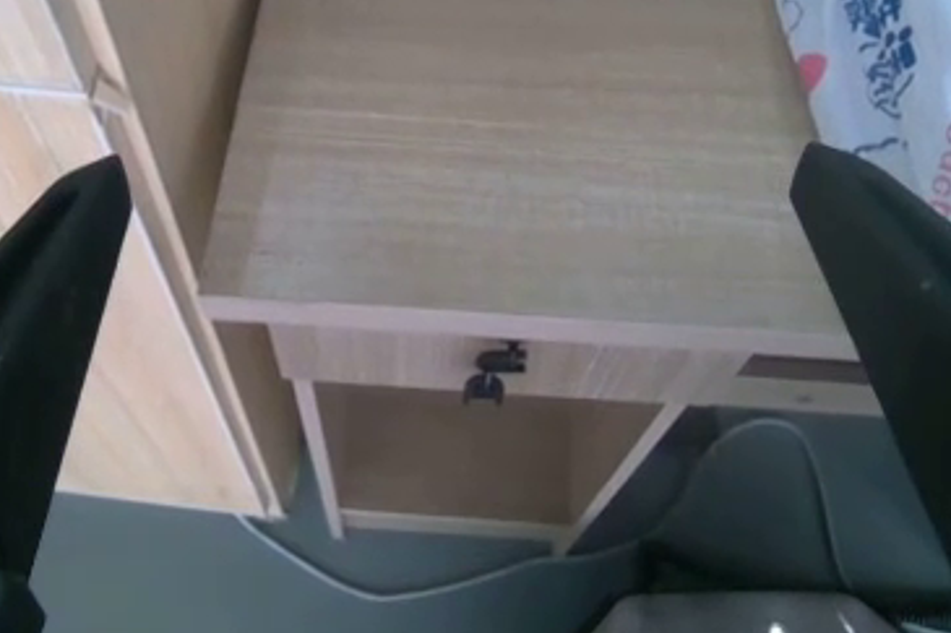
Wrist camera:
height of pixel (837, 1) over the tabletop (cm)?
about 4.9 cm
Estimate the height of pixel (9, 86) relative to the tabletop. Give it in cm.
about 10.7 cm
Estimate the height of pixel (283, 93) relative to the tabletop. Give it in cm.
about 0.0 cm
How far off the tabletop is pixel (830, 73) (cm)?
about 3.7 cm
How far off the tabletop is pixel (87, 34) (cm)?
about 13.0 cm
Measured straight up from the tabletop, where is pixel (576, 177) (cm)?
about 0.0 cm
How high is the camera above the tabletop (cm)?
about 41.1 cm
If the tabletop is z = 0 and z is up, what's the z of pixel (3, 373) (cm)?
about 32.7 cm
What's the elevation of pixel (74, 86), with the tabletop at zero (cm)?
about 11.2 cm
